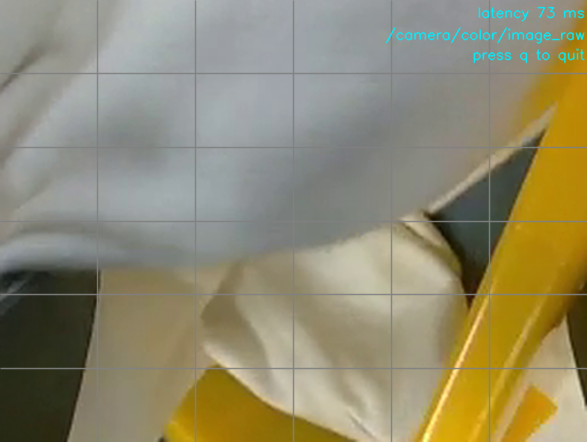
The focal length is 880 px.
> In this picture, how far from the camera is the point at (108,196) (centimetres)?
12.0 centimeters
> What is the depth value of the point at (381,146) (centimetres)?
11.2 centimeters
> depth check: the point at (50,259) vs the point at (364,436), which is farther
the point at (364,436)
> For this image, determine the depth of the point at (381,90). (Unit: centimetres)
10.7 centimeters
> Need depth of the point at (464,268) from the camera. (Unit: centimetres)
20.8 centimeters
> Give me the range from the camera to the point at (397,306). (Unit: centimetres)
19.8 centimeters
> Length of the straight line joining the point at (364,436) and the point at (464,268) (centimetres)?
4.5 centimeters
